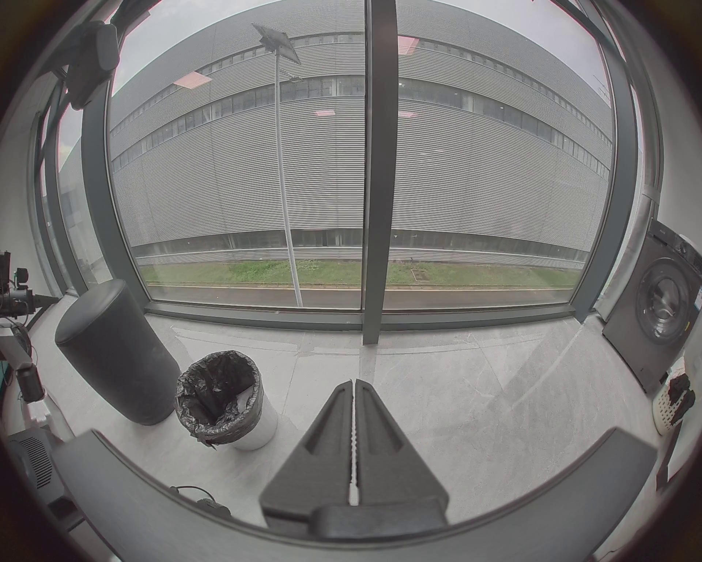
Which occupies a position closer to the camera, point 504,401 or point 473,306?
point 504,401

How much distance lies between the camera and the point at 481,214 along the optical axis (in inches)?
25.25

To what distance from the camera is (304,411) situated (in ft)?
1.779

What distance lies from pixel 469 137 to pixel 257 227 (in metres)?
0.864

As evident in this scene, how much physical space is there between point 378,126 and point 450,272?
64.5 cm

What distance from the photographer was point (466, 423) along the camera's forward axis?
478 mm

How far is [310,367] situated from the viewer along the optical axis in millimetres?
690

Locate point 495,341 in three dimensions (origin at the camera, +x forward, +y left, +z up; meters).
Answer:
(0.760, -0.701, -0.281)

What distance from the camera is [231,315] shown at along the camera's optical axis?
0.861 meters

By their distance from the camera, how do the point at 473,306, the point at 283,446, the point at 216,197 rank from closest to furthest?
1. the point at 283,446
2. the point at 216,197
3. the point at 473,306

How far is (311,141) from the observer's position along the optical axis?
0.549 meters

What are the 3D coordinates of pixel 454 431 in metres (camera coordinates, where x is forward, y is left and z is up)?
(0.462, -0.331, -0.468)

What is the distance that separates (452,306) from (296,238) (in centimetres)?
80.8

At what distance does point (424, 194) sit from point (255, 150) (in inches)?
24.78

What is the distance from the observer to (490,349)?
2.381ft

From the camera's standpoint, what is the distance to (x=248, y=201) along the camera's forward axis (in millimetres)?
654

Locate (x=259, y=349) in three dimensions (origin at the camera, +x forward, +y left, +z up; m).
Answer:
(0.753, 0.387, -0.285)

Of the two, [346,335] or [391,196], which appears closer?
[391,196]

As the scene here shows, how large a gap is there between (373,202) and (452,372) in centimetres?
67.6

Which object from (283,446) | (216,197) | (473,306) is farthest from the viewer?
(473,306)

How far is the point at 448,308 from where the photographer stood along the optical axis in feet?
2.940

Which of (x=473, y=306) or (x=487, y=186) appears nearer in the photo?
(x=487, y=186)

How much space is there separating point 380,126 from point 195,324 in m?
1.197
